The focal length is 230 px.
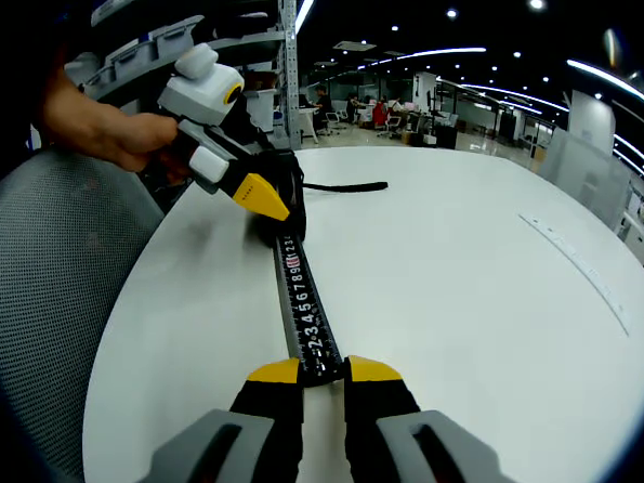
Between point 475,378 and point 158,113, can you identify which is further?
point 158,113

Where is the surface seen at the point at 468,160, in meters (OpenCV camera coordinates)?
(0.436, -0.248, 0.556)

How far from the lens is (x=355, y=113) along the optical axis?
508.4 cm

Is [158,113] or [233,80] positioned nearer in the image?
[158,113]

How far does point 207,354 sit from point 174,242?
17.6 centimetres

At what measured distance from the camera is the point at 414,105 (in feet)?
13.639

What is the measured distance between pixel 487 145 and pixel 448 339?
5.803 m

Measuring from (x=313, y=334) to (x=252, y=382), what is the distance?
59 millimetres

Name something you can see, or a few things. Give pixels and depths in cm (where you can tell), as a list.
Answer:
- chair [52, 309]
- blade [302, 297]: 16.0 cm

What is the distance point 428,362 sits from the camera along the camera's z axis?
0.122 m

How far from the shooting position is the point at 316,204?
30.5cm

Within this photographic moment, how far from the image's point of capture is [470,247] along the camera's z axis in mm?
218

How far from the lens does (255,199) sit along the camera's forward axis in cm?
18.9

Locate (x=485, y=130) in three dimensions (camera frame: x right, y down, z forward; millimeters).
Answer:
(4135, -2896, 4229)

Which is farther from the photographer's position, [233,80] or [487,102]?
[487,102]

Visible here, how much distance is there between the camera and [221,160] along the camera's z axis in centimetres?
17.1

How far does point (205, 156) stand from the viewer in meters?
0.166

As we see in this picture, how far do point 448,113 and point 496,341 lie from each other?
226.83 inches
